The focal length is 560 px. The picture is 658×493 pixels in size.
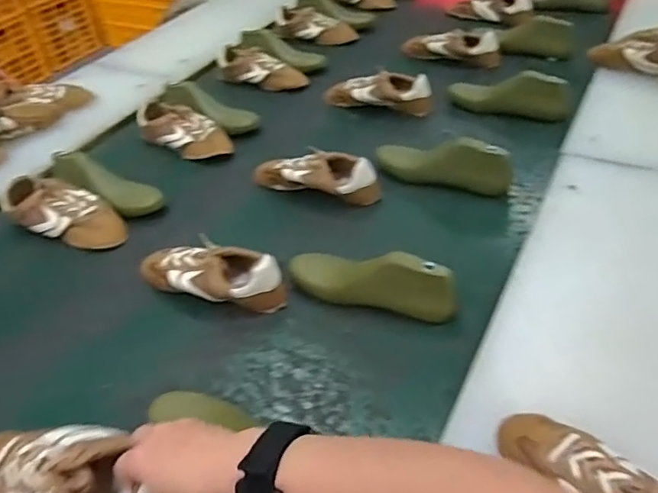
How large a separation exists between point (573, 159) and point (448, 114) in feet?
0.97

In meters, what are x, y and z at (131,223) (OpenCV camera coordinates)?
(-0.323, -0.038, 0.910)

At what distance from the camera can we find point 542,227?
30.05 inches

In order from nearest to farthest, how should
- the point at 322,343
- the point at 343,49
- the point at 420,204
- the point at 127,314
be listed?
the point at 322,343 → the point at 127,314 → the point at 420,204 → the point at 343,49

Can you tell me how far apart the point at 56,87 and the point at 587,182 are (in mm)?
1031

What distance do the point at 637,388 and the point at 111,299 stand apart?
2.219ft

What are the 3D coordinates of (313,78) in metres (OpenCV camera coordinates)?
(-0.035, -0.386, 1.285)

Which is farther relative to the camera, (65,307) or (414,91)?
(414,91)

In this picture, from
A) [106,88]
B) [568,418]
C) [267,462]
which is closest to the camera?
[267,462]

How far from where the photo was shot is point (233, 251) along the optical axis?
0.76 m

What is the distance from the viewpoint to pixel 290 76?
1239mm

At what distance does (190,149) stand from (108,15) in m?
1.33

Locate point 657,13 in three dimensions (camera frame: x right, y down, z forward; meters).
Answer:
(0.766, -0.544, 1.301)

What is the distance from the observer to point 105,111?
1166mm

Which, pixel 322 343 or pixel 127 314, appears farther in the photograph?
pixel 127 314

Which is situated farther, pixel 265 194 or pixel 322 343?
pixel 265 194

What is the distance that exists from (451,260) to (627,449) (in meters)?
0.33

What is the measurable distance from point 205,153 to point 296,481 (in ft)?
2.64

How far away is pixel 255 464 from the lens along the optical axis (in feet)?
1.13

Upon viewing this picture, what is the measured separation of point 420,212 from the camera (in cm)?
87.6

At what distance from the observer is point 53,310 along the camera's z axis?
78.6 cm

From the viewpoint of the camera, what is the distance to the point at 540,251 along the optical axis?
718 mm

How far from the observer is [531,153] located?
98.6 cm
